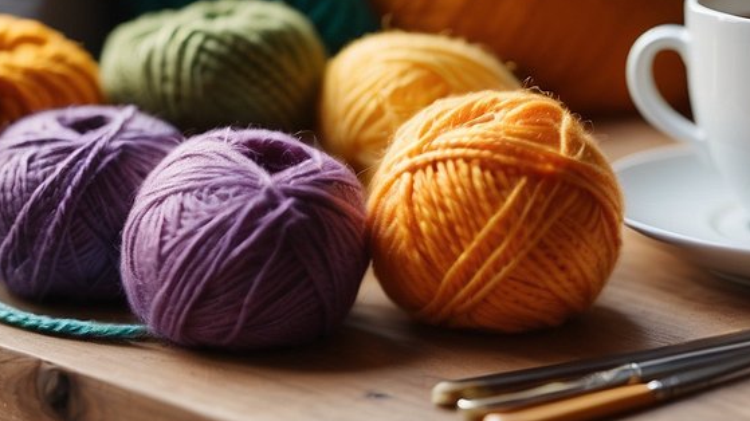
How far from the purple yarn ball at (244, 243) is the spot at (483, 215), in meters?
0.08 metres
Quick one: depth of the purple yarn ball at (244, 243), in meters?
0.75 metres
how far away is the spot at (483, 215) from the camera in this shot
Answer in meters.
0.76 metres
